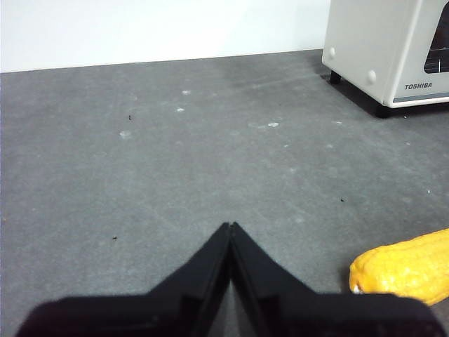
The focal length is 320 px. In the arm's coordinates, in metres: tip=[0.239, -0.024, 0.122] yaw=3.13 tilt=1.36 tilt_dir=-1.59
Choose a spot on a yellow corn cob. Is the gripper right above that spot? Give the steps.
Yellow corn cob: at (404, 270)
Going straight down, the gripper lands: below the image
Offset right in the image ~ 0.108 m
Offset up in the image ~ 0.047 m
Image right, in the arm's axes = (cos(yaw), sin(yaw)) = (cos(3.13), sin(3.13)) = (-1.000, 0.012)
Image up, in the arm's axes = (-sin(yaw), cos(yaw)) = (-0.012, -1.000)
Move = offset right * image right + offset up * image up = 0.108 * (-1.000, 0.012) + 0.047 * (-0.012, -1.000) = (-0.109, -0.046) m
Goal = tip + move = (0.239, -0.024) + (-0.109, -0.046) = (0.130, -0.070) m
Length of the move = sqrt((-0.109)**2 + (-0.046)**2) = 0.118 m
Lined up (within 0.02 m)? 0.118 >= 0.02, so no
